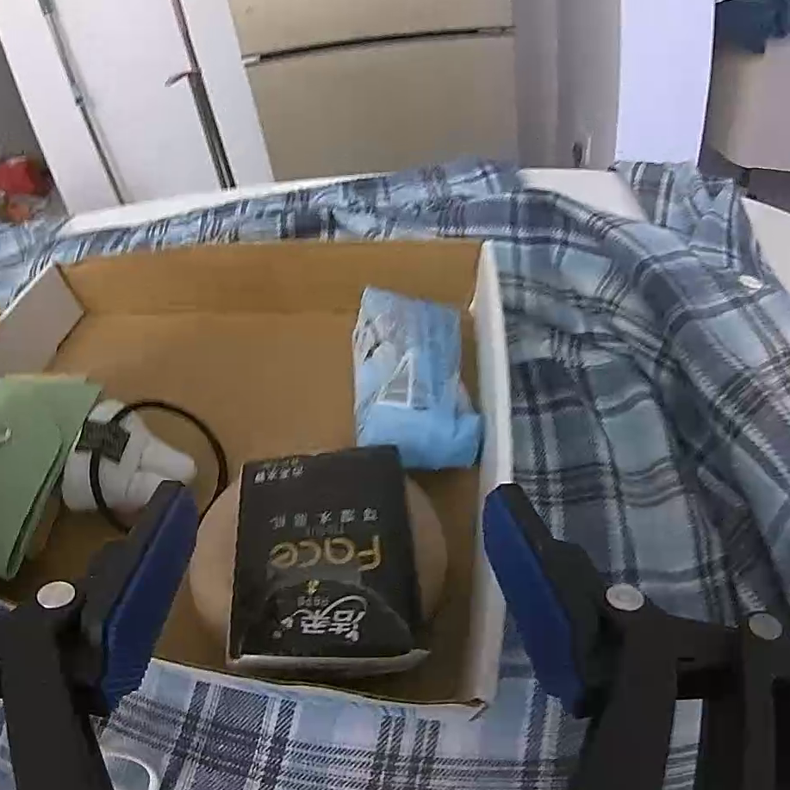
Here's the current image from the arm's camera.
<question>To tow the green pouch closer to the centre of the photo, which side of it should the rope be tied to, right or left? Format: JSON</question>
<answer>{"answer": "right"}</answer>
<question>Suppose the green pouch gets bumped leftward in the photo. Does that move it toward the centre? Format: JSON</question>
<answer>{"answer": "no"}</answer>
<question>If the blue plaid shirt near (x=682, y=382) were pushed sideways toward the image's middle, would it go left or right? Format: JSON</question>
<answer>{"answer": "left"}</answer>
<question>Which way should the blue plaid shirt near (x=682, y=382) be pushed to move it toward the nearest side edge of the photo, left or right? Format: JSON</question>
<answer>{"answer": "right"}</answer>
